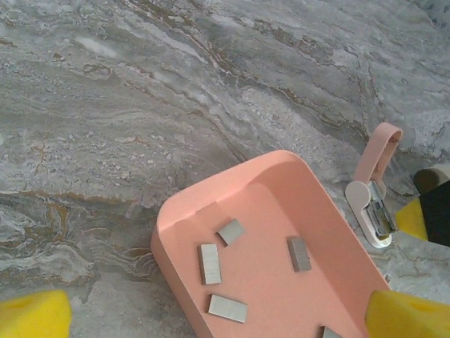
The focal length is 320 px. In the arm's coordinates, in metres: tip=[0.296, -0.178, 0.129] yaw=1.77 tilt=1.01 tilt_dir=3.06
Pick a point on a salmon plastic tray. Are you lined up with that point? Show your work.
Salmon plastic tray: pixel (271, 193)
Going straight down, the gripper lands at: (140, 334)
Offset right in the image ≈ 0.096 m
Offset up in the image ≈ 0.111 m
Image right, in the arm's axes = (cos(yaw), sin(yaw)) = (cos(1.77), sin(1.77)) = (-0.198, 0.980)
Image up, in the arm's axes = (-sin(yaw), cos(yaw)) = (-0.980, -0.198)
Move = offset right · image right + offset up · image up = 0.096 · (-0.198, 0.980) + 0.111 · (-0.980, -0.198) = (-0.128, 0.072) m
New position = tip + move = (0.296, -0.178) + (-0.128, 0.072) = (0.168, -0.106) m
Length of the move = √((-0.128)² + 0.072²) = 0.147 m
Lined up (within 0.02 m)? 0.147 ≥ 0.02, so no
